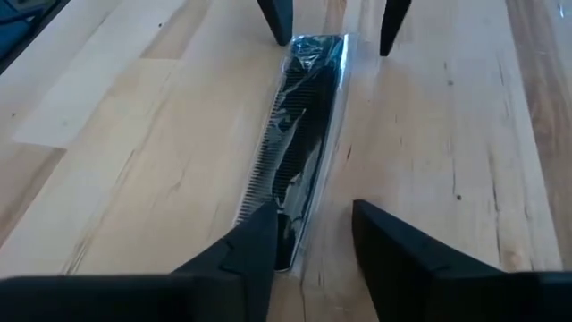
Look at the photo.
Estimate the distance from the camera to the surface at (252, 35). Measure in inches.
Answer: 7
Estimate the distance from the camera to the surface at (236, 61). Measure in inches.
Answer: 7
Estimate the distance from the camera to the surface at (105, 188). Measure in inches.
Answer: 5
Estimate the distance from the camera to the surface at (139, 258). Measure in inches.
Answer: 4
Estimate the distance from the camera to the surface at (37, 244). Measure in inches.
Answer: 5
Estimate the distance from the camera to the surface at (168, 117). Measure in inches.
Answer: 6
